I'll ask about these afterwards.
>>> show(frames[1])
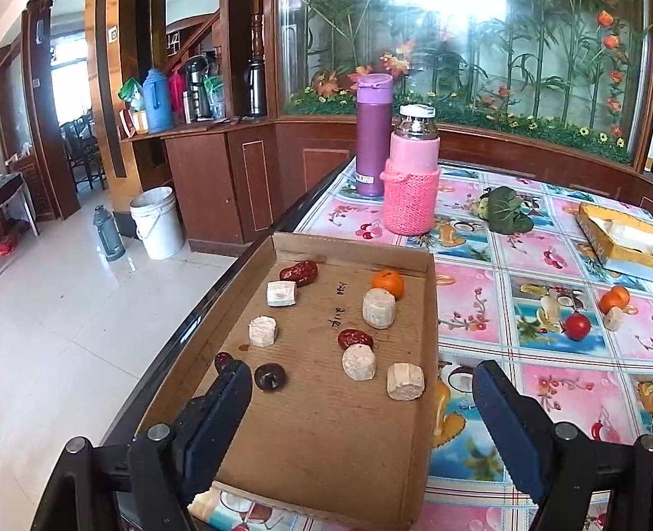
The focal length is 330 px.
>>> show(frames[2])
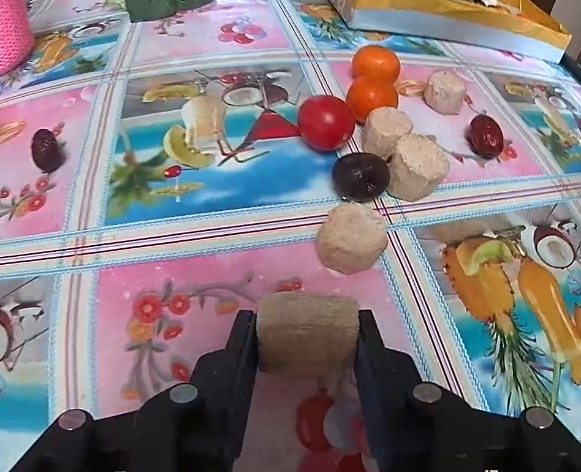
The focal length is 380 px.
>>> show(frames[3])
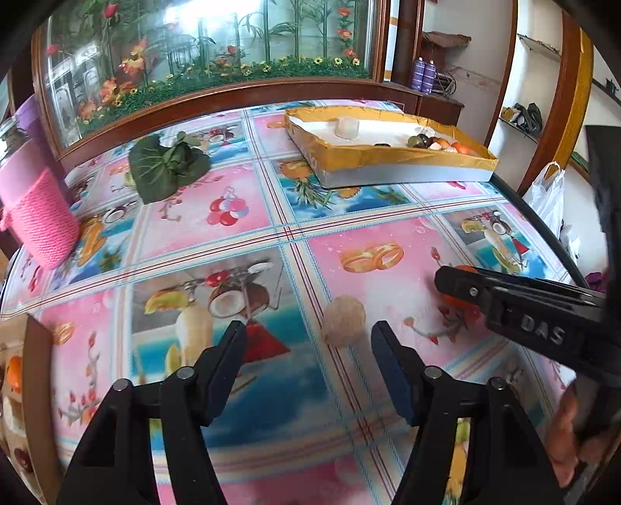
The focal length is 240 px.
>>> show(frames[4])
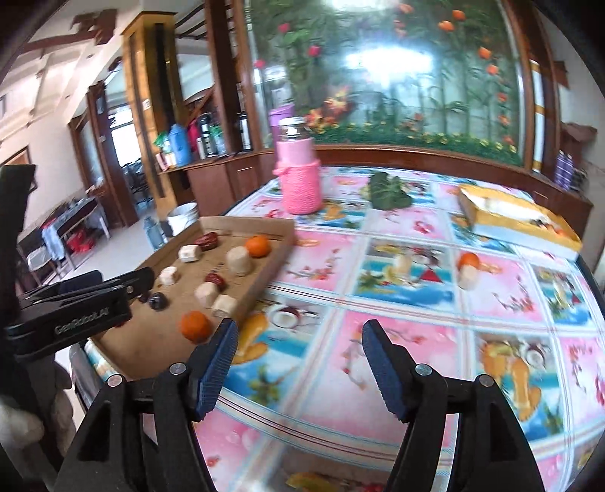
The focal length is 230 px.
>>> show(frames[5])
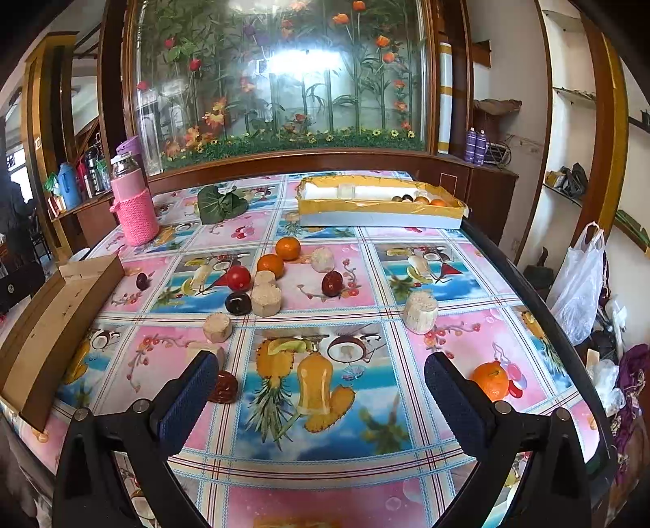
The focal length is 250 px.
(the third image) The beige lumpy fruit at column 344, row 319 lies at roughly 12.4 cm from the camera.
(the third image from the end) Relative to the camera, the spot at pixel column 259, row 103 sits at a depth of 94.7 cm.
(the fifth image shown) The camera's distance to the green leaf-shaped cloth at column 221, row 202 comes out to 45.6 cm.
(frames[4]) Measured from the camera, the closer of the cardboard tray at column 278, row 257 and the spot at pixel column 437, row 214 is the cardboard tray at column 278, row 257.
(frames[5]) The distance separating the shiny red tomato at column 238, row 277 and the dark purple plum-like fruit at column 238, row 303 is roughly 3.7 cm.
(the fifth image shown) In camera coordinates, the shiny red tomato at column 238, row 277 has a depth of 26.7 cm.
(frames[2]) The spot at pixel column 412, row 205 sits 18.4 cm from the camera.
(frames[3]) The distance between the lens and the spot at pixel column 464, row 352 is 12.9 cm.
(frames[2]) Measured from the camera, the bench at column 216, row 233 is 16.6 cm away.
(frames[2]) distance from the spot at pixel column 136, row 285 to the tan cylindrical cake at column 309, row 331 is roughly 8.1 cm
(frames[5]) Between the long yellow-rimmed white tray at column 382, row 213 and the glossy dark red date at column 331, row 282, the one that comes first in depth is the glossy dark red date.
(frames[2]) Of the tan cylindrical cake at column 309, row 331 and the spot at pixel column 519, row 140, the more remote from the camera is the spot at pixel column 519, row 140.
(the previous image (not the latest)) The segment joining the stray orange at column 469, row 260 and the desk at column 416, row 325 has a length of 12.3 cm.
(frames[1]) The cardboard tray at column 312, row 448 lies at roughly 22.3 cm from the camera.
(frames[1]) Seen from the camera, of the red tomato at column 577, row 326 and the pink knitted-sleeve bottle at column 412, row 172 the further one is the pink knitted-sleeve bottle.
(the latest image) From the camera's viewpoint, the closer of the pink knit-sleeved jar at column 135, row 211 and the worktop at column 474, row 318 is the worktop.
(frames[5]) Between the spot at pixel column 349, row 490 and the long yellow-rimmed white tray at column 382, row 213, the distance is 36.7 cm.
